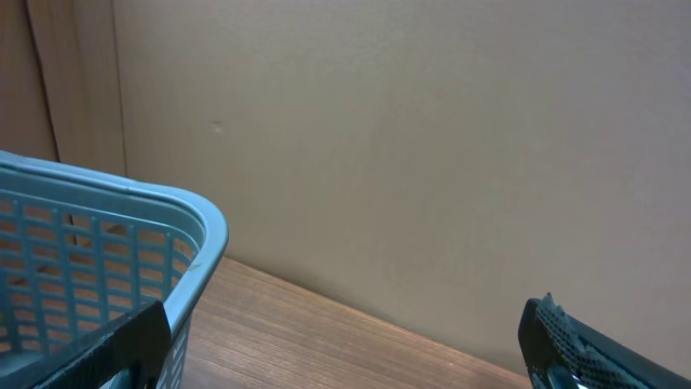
L/R offset to the blue-grey basket near 109,249 from the tips? No need to be exact.
Answer: left: 24 centimetres
The blue-grey basket near 109,249 — depth? No need to be exact.
Answer: around 35 centimetres
